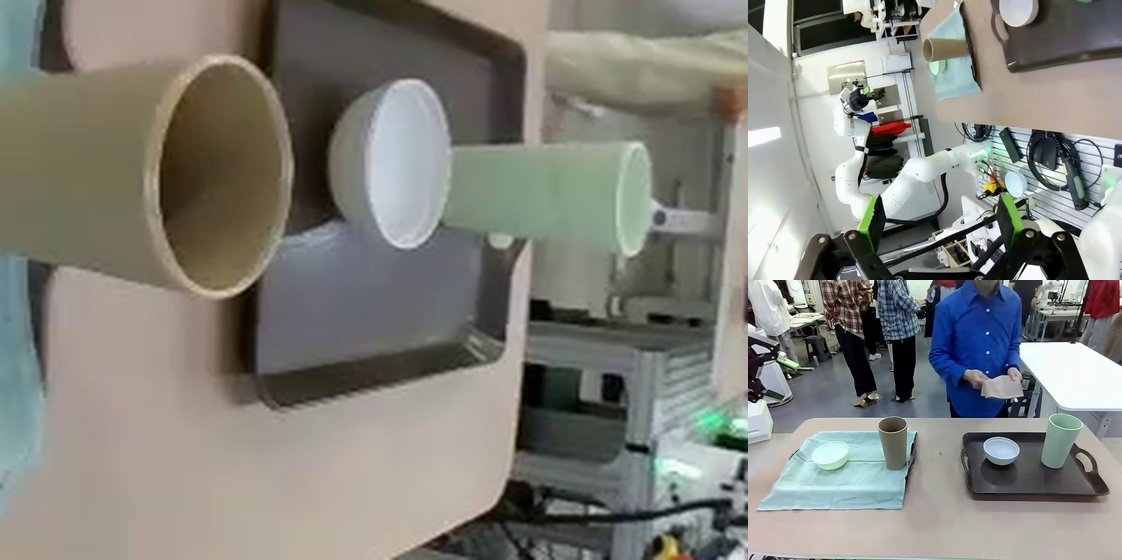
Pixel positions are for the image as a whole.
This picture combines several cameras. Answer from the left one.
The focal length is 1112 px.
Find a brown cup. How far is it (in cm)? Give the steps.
Location: (93, 172)
Endpoints: (86, 72), (86, 270)
Size in pixels = 270 − 72 = 198 px
Actual size ≈ 7.2 cm
Distance = focal length × actual size ÷ size in pixels = 1112 × 7.2 ÷ 198 = 40.4 cm
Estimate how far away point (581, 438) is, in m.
2.748
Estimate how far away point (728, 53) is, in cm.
223.1
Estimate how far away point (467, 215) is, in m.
0.882
